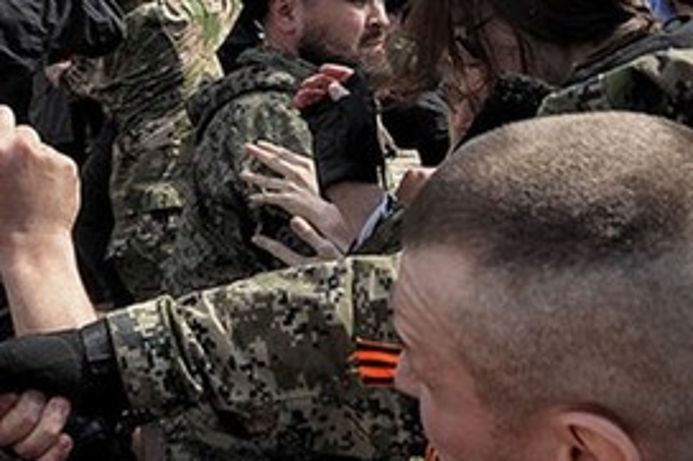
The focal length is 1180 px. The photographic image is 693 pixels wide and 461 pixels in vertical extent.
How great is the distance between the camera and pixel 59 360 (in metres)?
1.51

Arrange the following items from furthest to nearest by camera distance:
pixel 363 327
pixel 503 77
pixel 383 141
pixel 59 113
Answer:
pixel 59 113, pixel 383 141, pixel 503 77, pixel 363 327

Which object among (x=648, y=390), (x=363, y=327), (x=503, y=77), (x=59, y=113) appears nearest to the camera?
(x=648, y=390)

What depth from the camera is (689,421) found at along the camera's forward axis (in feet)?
3.58

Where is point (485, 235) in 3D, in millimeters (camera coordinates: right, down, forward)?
(125, 4, 1105)

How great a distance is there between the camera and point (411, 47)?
2255 mm

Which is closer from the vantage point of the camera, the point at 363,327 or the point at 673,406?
the point at 673,406

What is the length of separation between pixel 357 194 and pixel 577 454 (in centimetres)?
126

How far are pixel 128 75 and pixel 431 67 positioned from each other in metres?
1.98

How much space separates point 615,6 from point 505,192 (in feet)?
3.47

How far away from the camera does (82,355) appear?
1525mm

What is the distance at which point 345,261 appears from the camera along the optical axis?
1680 millimetres

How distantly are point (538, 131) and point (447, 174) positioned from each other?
0.10 meters

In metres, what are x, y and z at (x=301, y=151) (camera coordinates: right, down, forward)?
(-0.09, -0.15, 2.30)

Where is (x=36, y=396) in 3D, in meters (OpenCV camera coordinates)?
(-0.40, 0.21, 1.50)

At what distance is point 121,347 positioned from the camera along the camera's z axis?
5.04 ft

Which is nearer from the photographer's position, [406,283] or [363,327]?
[406,283]

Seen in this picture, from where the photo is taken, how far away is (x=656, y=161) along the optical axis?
1.09m

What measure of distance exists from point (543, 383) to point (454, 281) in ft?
0.39

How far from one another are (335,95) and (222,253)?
416 mm

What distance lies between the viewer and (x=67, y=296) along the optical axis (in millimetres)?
1761

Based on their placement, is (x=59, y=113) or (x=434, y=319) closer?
(x=434, y=319)

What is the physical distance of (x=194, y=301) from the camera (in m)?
1.62
